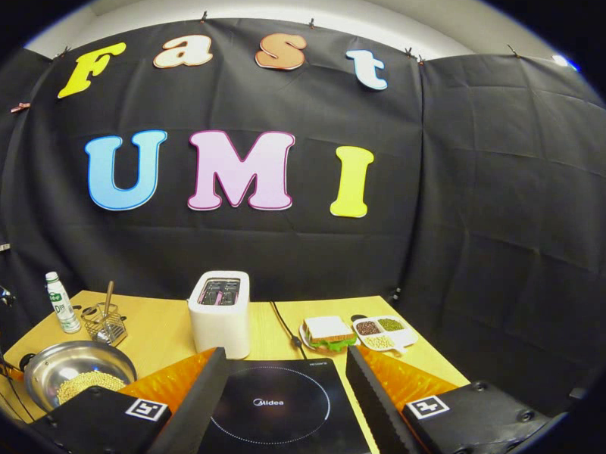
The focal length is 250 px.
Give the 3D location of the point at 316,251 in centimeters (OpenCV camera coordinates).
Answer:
(5.2, 10.8, 94.2)

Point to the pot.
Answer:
(57, 362)

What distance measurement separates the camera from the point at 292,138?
82.9cm

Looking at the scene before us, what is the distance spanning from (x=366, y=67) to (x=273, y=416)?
138.4 cm

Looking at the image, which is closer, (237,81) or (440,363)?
(440,363)

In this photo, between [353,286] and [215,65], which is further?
[353,286]

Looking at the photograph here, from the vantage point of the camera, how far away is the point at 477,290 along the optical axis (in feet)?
2.478

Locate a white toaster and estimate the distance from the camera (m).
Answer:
(219, 312), 0.419 m

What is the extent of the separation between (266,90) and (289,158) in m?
0.317

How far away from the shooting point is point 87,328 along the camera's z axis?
364 millimetres

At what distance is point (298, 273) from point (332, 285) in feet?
0.567

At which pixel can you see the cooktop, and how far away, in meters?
(281, 407), 0.289 meters

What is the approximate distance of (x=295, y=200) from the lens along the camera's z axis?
87.9 centimetres

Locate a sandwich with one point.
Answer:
[328, 331]

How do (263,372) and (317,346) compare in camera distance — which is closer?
(263,372)

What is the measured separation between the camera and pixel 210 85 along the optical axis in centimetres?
68.2

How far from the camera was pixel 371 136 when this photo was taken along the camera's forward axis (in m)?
0.936

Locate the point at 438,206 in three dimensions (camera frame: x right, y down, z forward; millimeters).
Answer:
(601, -110, 962)

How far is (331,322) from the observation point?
1.913ft

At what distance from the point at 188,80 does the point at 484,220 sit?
124.6cm

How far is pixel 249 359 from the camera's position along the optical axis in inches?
18.58
